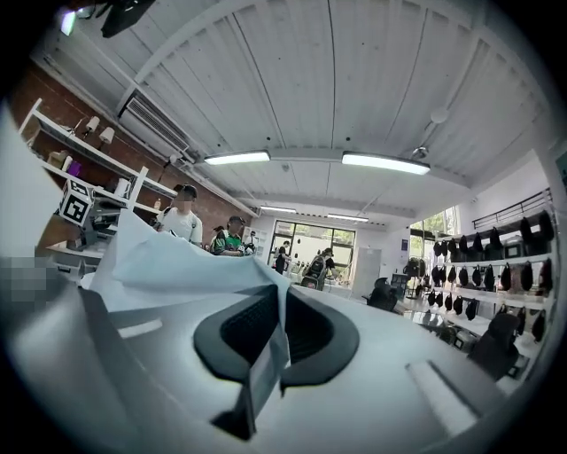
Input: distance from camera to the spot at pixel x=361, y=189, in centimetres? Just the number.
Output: 272.1
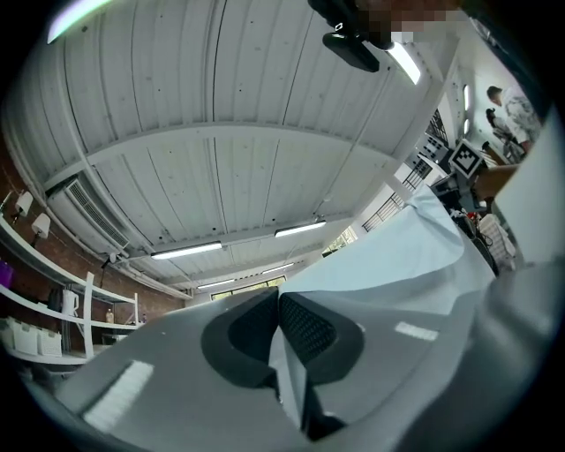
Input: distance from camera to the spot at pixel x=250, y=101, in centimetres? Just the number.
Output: 99.8
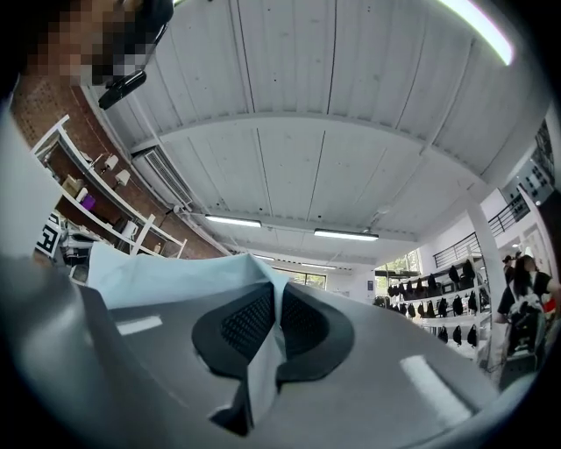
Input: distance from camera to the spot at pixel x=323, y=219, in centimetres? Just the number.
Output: 256.7
